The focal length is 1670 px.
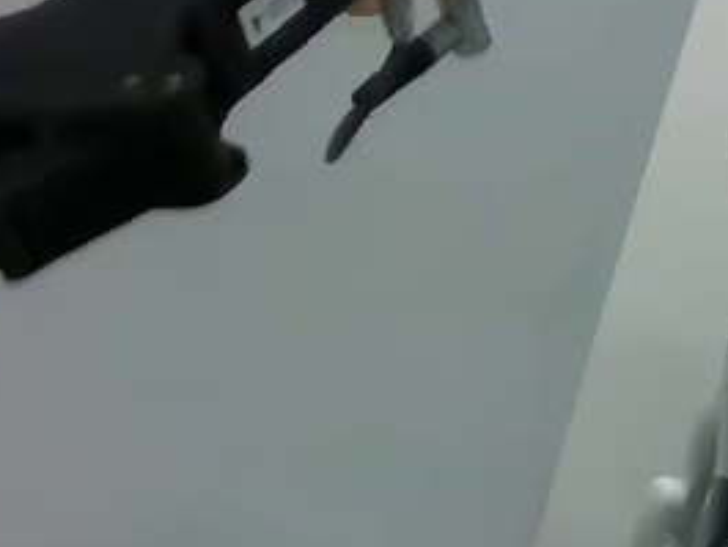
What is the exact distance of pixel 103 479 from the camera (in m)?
0.887

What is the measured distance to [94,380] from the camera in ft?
2.910

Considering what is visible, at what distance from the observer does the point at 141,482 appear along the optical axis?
888 millimetres

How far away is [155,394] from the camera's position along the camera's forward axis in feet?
2.916

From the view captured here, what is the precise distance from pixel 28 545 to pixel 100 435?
6.9 centimetres

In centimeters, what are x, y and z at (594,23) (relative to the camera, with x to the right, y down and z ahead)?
(12.5, -13.5, 91.0)

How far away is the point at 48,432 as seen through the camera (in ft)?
2.905

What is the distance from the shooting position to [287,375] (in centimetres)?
89.4

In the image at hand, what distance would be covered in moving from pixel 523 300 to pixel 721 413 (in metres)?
1.360

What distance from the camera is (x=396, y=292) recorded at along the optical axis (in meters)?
0.899

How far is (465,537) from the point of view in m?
0.903

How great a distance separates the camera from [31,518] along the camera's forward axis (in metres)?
0.885

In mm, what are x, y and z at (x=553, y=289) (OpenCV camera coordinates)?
(103, 9, 907)

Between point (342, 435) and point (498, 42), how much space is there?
0.228 m

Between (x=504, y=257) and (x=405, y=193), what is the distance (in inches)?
2.51

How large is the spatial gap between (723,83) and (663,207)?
9.09 inches

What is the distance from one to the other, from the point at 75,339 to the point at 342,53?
0.682 feet

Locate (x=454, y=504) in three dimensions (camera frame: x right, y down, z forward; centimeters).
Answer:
(4.9, 12.5, 90.2)
